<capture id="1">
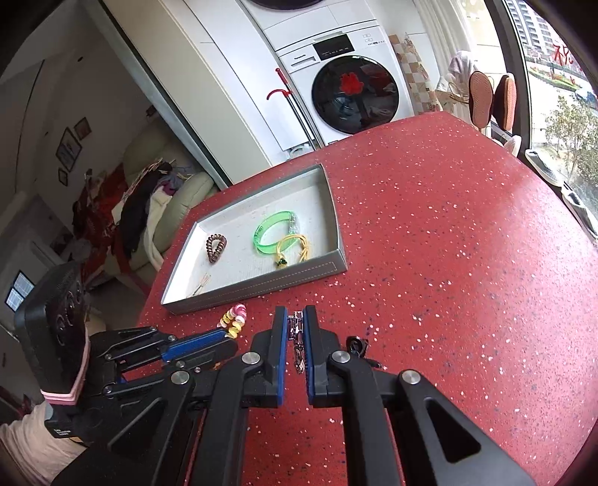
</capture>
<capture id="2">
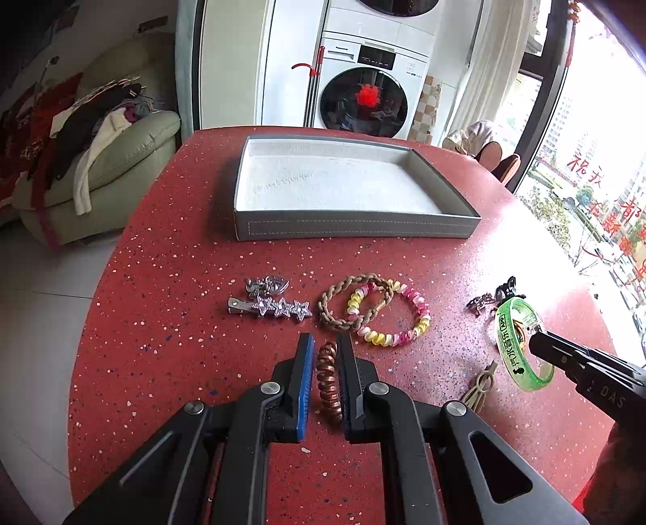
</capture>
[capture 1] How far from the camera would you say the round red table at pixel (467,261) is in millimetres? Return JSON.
{"answer_mm": 182}

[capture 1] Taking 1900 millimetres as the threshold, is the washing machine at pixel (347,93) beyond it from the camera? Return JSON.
{"answer": false}

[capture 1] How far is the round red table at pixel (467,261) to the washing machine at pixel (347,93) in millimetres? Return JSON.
{"answer_mm": 1219}

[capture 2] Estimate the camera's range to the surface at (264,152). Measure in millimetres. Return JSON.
{"answer_mm": 353}

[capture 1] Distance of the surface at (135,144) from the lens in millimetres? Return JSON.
{"answer_mm": 1350}

